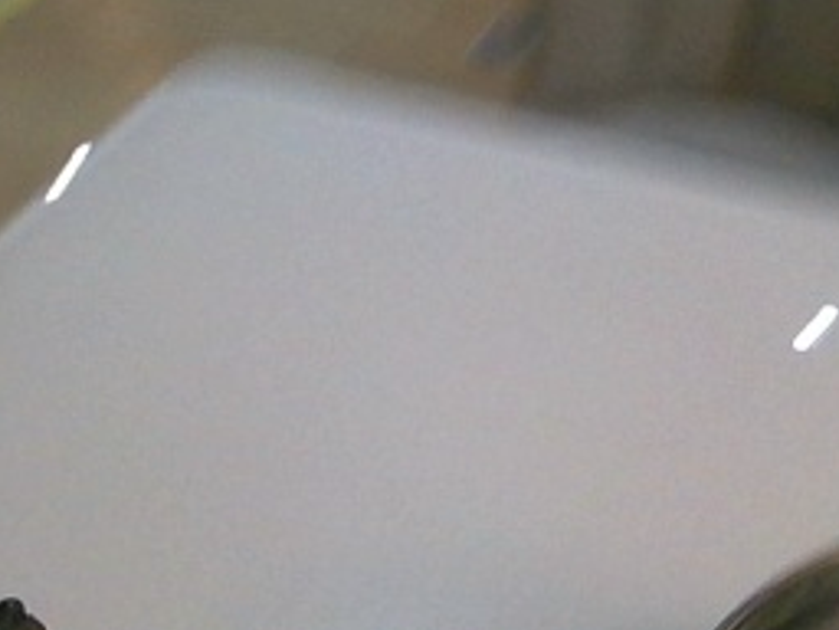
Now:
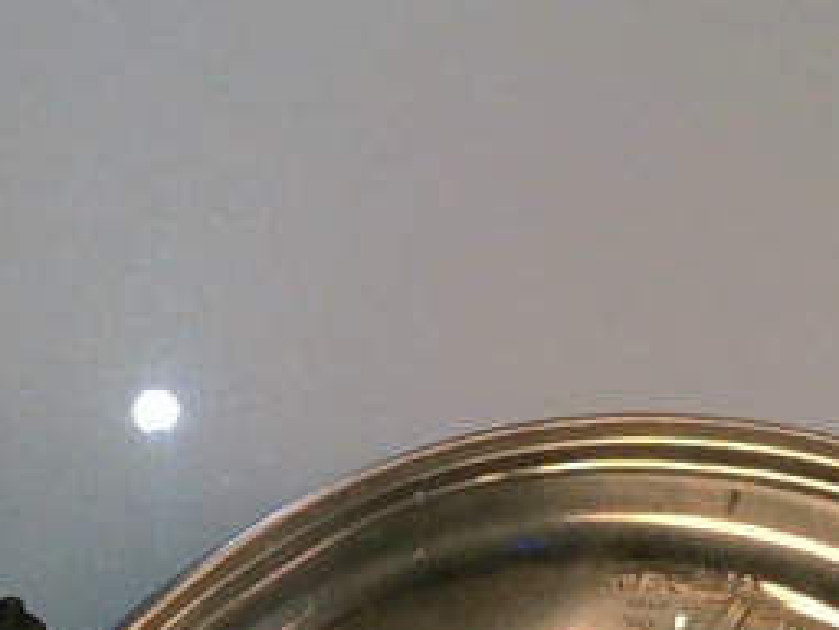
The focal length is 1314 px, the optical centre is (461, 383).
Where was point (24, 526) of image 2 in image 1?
[545, 619]
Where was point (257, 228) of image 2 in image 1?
[688, 443]
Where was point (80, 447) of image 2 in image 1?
[578, 573]
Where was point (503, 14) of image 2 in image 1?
out of view
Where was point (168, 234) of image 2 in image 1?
[626, 442]
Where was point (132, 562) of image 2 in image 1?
out of view
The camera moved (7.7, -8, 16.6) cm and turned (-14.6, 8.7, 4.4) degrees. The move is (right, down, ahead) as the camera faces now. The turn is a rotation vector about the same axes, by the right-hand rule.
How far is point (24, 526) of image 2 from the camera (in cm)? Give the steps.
Same point in image 1: (545, 619)
Lens distortion: small
With the camera's turn undone = (545, 619) rotated by (14.6, -8.7, -4.4) degrees = (349, 282)
Shift in x = 349 − 24 = 325 px
Pixels from centre = 349 − 461 = -112 px
Depth = (focal length × move right − pixels from centre × move ahead) ÷ shift = (1314 × 7.7 − (-112) × 16.6) ÷ 325 = (10117.8 − (-1859.2)) ÷ 325 = 11977 ÷ 325 = 36.9 cm
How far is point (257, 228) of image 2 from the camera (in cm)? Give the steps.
Same point in image 1: (688, 443)
Lens distortion: small
With the camera's turn undone = (688, 443) rotated by (14.6, -8.7, -4.4) degrees = (479, 95)
Shift in x = 479 − 257 = 222 px
Pixels from centre = 479 − 461 = 18 px
Depth = (focal length × move right − pixels from centre × move ahead) ÷ shift = (1314 × 7.7 − 18 × 16.6) ÷ 222 = (10117.8 − 298.8) ÷ 222 = 9819 ÷ 222 = 44.2 cm
